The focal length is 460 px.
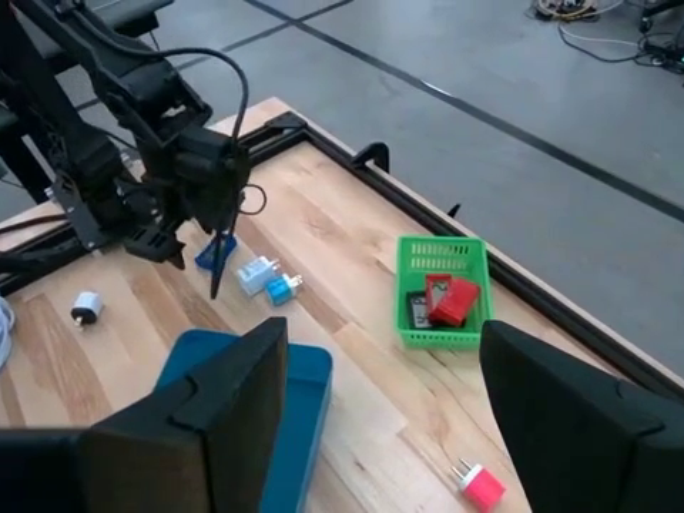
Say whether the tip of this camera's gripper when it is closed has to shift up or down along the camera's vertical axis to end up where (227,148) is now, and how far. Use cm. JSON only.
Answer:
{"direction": "up", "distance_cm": 13.2}

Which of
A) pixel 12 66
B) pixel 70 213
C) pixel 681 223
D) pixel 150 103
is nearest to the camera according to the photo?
pixel 150 103

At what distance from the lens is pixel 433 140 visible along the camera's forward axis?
7.721 feet

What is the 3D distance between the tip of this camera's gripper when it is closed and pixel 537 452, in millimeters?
40

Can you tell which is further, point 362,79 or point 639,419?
point 362,79

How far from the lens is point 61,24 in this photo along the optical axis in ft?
1.48

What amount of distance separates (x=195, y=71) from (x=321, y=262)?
2729 millimetres

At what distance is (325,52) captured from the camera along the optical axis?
3072 millimetres

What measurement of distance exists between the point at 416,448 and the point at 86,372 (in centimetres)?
42.4

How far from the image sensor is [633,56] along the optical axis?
109.14 inches

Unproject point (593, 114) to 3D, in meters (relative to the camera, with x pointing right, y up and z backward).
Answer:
(1.314, 0.742, -2.410)

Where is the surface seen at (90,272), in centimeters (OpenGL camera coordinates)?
(-38.5, -2.5, -70.5)

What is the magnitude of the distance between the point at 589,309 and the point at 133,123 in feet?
5.31

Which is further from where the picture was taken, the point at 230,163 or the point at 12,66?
the point at 12,66

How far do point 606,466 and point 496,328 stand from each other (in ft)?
0.13

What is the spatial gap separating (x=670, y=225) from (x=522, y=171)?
63.2 centimetres

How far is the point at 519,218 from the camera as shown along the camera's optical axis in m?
1.95

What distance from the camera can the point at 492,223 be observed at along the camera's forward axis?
193.8 cm

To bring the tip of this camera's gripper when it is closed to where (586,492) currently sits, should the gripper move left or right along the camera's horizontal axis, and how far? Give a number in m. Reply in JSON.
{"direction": "right", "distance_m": 0.026}

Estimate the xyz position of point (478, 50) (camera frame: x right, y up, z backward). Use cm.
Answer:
(86.5, 131.0, -294.0)

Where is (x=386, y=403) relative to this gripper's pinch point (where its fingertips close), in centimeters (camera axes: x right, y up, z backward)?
(4.2, -15.2, -42.8)

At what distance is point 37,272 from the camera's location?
70.0 cm

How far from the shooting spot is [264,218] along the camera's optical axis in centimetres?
75.5

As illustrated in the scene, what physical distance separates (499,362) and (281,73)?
3076mm

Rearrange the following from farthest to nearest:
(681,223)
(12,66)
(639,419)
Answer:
1. (681,223)
2. (12,66)
3. (639,419)

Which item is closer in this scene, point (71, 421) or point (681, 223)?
point (71, 421)

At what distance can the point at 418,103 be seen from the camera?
2583 millimetres
